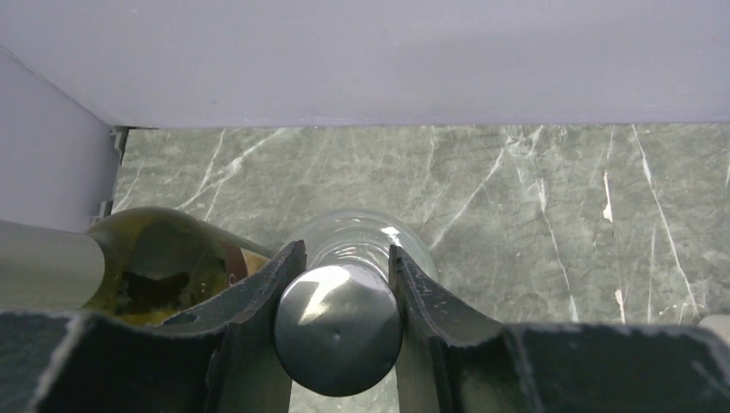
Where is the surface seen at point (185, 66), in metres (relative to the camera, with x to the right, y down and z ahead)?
(-0.157, -0.125, 0.325)

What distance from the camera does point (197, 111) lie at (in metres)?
0.393

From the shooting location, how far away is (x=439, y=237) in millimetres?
351

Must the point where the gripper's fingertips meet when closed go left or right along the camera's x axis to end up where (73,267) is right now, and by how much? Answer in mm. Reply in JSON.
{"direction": "left", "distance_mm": 95}

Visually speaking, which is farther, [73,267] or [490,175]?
[490,175]

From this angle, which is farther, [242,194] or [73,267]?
[242,194]

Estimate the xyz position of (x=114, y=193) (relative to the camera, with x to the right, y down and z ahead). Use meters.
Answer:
(-0.286, -0.018, 0.421)

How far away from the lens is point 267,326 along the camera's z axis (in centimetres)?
8.5

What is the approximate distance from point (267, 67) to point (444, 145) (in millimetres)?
183

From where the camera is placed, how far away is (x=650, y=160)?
0.348 meters

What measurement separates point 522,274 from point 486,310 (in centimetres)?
4.7

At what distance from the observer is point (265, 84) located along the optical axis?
0.341m

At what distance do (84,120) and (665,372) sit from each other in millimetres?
512

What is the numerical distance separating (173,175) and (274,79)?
0.534ft

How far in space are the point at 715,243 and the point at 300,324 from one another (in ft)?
1.308

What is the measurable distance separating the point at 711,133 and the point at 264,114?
1.428 feet

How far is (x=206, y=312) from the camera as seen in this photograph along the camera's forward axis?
0.079 m

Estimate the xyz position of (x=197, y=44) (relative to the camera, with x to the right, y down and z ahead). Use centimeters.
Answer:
(-13.4, -13.3, 29.7)

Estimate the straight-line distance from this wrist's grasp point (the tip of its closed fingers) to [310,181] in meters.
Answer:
0.240

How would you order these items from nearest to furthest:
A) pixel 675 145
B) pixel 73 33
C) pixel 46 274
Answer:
pixel 46 274 → pixel 73 33 → pixel 675 145

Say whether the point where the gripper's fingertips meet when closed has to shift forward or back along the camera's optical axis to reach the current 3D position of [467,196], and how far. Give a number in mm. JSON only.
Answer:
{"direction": "forward", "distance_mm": 209}

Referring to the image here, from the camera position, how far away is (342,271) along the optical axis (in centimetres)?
9.7

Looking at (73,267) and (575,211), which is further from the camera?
(575,211)

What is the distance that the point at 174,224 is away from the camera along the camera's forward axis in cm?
17.5

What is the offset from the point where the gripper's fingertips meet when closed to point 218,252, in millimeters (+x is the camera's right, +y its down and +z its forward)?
(-69, 5, 40)

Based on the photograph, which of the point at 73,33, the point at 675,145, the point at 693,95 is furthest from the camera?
the point at 675,145

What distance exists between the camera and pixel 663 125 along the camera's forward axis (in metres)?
0.355
